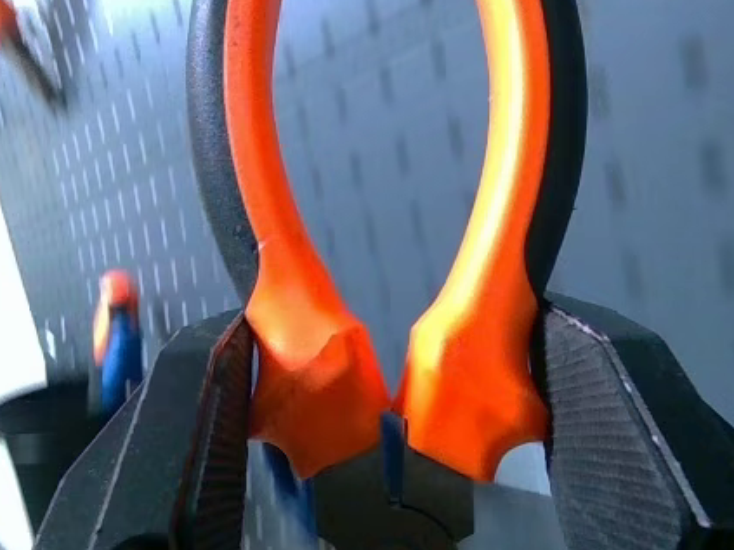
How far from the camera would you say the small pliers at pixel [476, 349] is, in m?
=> 0.09 m
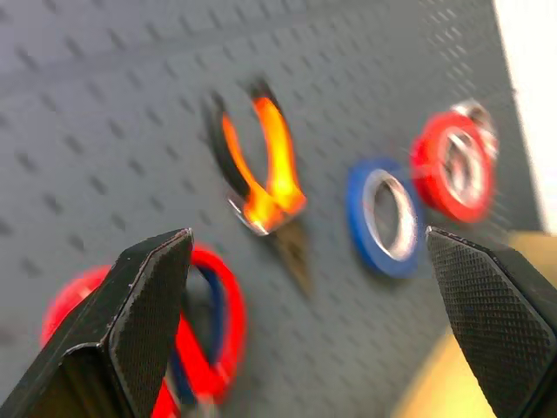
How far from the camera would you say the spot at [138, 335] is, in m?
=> 0.07 m
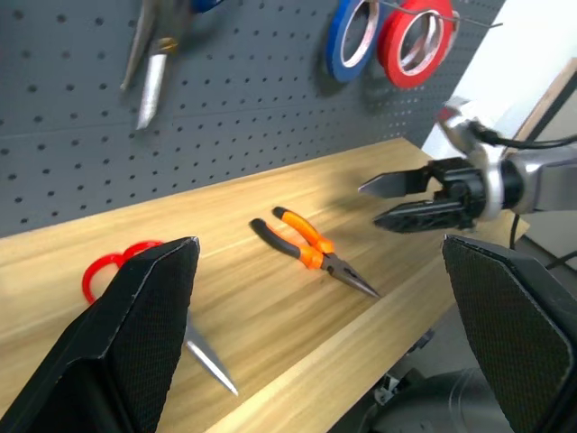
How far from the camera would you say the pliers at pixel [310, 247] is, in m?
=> 0.40 m
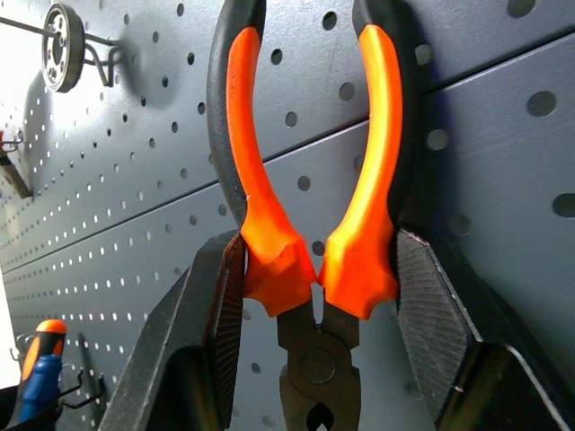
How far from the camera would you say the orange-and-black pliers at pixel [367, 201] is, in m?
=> 0.09 m
